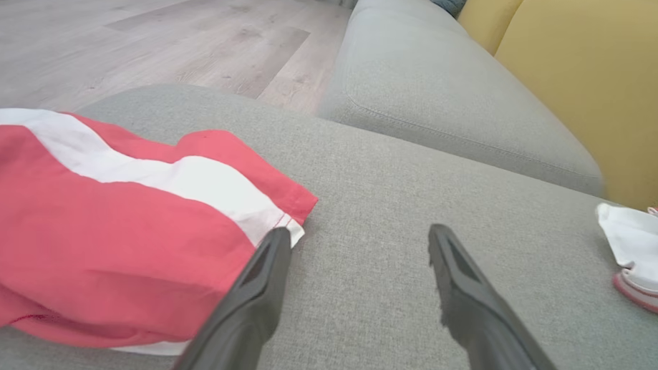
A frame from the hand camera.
Input: How far from the camera would you say the wooden floor at (113, 27) is?
Output: 152.7 cm
Input: Determine the additional camera distance of the surface at (588, 163) over the surface at (568, 285).
Output: 39.3 cm
Input: Relative to the surface at (248, 195), how far back does the surface at (488, 33) sit?
Output: 137.5 cm
Input: Find the distance between the wooden floor at (113, 27) and the surface at (568, 285).
Output: 181.8 cm
